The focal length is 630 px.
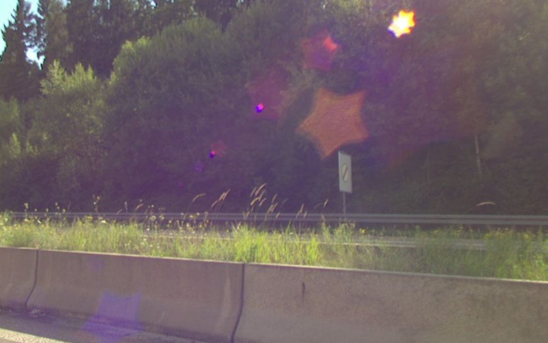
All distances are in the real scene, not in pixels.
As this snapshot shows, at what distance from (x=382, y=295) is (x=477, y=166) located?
21.6 metres

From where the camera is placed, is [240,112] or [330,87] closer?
[330,87]

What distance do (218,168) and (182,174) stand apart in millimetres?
3391

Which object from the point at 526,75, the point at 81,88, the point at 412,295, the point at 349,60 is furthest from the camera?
the point at 81,88

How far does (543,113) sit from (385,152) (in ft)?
19.7

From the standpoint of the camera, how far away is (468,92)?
27.0m

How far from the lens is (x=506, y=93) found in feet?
82.4

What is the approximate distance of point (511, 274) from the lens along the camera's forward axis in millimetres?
5740

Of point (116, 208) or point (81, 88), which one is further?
point (81, 88)

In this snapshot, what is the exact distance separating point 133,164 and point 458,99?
652 inches

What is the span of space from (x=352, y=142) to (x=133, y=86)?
43.2 ft

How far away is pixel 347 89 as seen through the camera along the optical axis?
94.9 ft

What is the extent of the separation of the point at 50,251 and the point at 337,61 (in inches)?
872

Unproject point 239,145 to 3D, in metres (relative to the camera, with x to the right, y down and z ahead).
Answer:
(-1.78, -1.24, 31.57)

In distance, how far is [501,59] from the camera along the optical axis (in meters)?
25.3

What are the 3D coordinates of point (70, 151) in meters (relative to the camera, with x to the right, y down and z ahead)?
(-13.02, -1.29, 38.86)

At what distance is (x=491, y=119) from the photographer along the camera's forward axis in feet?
86.5

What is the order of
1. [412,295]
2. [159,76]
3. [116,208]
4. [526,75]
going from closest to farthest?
[412,295] → [526,75] → [159,76] → [116,208]

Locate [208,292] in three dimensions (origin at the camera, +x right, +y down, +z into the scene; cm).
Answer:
(-72, 129, 685)

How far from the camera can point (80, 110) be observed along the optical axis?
38749 millimetres

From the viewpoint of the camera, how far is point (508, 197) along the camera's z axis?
26.2m

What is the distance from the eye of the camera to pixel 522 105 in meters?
25.0

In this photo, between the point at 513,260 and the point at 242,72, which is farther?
the point at 242,72
